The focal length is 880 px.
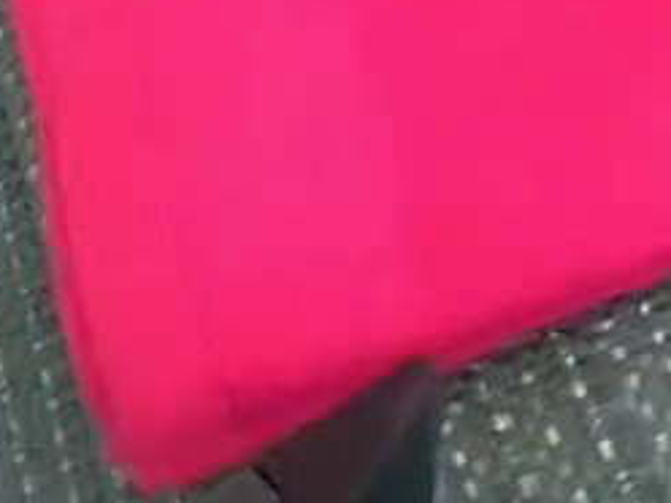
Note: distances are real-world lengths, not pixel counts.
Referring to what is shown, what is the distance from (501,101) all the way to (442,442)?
0.055m

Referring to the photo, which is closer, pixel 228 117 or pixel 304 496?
pixel 304 496

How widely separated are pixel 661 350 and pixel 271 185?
0.067m

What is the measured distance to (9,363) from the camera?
16.2 centimetres

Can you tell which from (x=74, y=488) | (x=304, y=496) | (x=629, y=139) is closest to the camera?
(x=304, y=496)

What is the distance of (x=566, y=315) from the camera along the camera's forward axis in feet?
0.419

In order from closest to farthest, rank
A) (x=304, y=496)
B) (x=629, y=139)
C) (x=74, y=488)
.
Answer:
(x=304, y=496)
(x=629, y=139)
(x=74, y=488)

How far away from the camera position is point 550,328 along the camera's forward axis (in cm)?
14.0

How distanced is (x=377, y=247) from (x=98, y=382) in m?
0.046

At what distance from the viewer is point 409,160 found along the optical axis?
0.450ft

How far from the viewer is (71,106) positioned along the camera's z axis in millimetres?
158

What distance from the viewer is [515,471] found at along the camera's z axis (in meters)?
0.134

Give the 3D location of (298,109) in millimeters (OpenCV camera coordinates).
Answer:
(-5, -23, 145)

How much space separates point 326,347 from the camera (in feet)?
0.428

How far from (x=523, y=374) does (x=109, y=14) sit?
0.309 feet

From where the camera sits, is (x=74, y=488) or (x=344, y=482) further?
(x=74, y=488)

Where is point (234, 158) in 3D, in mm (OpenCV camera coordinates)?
(-15, -15, 145)

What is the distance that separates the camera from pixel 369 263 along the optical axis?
0.133 metres

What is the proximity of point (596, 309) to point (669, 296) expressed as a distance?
0.48 inches

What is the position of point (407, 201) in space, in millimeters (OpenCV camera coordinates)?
(11, -8, 135)

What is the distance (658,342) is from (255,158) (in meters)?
0.071

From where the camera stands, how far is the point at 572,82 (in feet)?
0.441
